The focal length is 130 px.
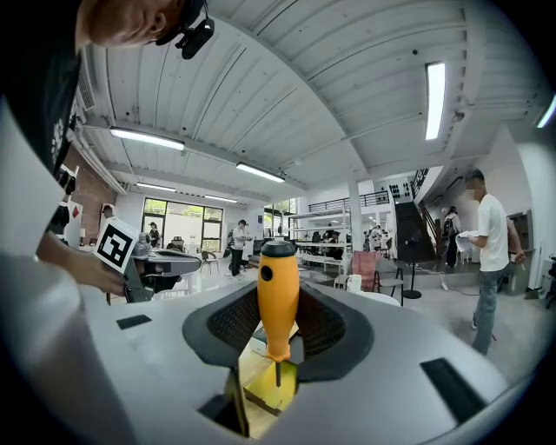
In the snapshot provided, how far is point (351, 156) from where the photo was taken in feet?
8.195

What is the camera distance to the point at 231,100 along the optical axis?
4.387 ft

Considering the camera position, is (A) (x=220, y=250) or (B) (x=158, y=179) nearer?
(B) (x=158, y=179)

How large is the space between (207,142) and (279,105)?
1.538 meters

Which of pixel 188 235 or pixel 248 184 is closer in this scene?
pixel 248 184

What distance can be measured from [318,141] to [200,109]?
6.541 feet

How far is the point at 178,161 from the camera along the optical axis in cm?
263.5

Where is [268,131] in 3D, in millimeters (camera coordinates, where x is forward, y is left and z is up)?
(1974, 175, 1452)

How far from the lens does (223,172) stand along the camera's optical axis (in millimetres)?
3416

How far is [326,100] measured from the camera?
1.315 meters

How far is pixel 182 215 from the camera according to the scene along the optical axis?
5305 millimetres

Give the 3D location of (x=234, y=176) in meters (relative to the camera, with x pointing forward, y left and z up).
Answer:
(3.717, 1.315, 1.238)

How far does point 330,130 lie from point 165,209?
22.101 ft

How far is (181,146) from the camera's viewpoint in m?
1.654

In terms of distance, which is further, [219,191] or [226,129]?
[219,191]

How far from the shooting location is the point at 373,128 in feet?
4.954

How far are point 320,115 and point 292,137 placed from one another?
2.125 ft
